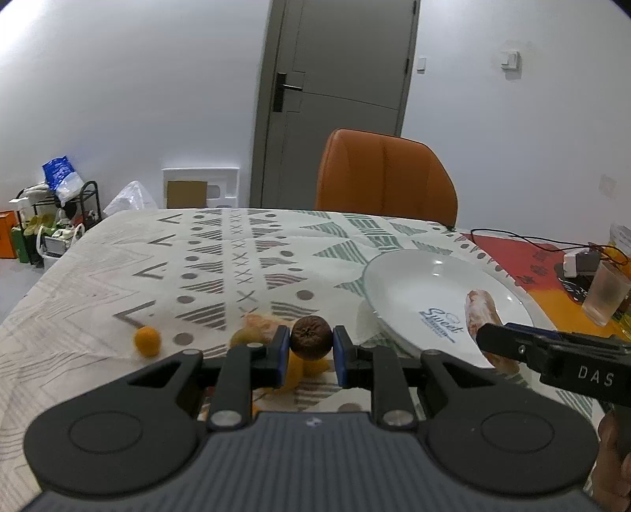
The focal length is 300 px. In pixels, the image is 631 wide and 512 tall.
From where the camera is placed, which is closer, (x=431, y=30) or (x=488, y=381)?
(x=488, y=381)

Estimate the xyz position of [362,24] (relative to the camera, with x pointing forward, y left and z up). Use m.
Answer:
(1.287, -0.291, 1.408)

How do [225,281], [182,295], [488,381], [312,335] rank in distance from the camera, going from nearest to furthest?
1. [488,381]
2. [312,335]
3. [182,295]
4. [225,281]

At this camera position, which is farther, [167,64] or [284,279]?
[167,64]

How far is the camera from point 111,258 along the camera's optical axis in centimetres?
32.7

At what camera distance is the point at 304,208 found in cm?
180.0

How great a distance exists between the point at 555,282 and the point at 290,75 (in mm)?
1567

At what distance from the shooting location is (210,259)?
0.359 meters

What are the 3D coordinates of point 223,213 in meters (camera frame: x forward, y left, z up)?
(0.495, 0.156, 0.087)

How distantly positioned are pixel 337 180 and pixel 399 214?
26.0 centimetres

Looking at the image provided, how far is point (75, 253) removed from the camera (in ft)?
1.054

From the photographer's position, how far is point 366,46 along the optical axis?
53.78 inches

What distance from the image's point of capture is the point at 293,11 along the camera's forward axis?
1.189m

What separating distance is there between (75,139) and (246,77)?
1.133 metres

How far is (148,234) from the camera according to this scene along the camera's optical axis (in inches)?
15.62

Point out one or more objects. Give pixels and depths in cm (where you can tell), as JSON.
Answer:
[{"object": "small dark brown wrinkled fruit", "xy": [310, 338], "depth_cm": 13.5}, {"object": "small adapter", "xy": [584, 262]}, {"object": "segment", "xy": [483, 311]}, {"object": "white plate", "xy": [402, 288], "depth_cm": 33.8}, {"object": "orange chair", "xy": [385, 177], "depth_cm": 83.8}, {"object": "plastic cup", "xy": [605, 294]}]

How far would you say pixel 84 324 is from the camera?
0.709ft

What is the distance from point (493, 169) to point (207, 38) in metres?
1.583
